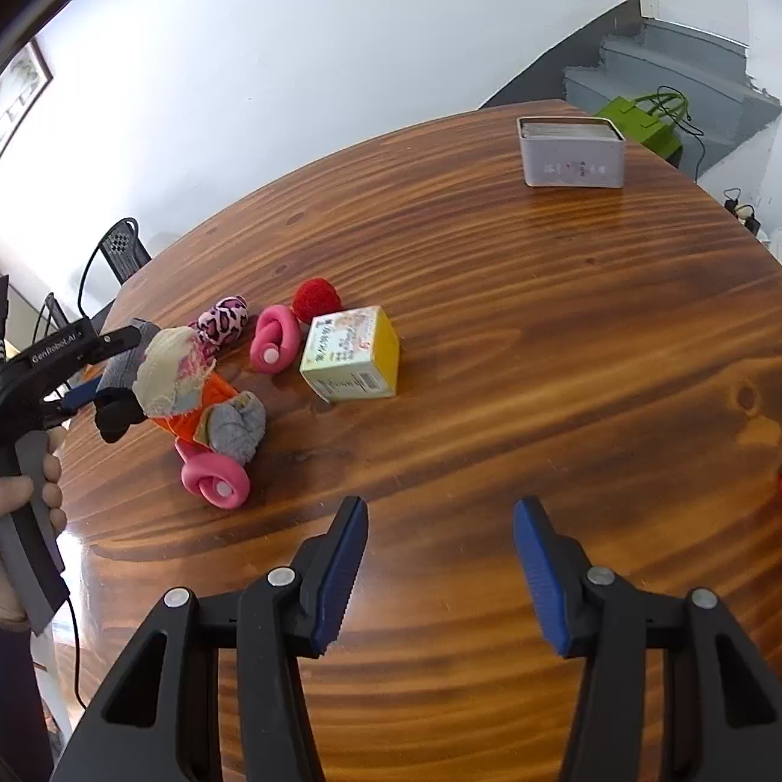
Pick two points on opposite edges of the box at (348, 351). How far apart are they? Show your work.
Actual size ≈ 5.9 cm
Edges: (346, 311), (352, 399)
Size in pixels = √((352 - 346)² + (399 - 311)²) = 88 px
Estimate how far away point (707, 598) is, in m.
0.061
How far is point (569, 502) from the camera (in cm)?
18.9
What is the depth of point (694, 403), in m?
0.194
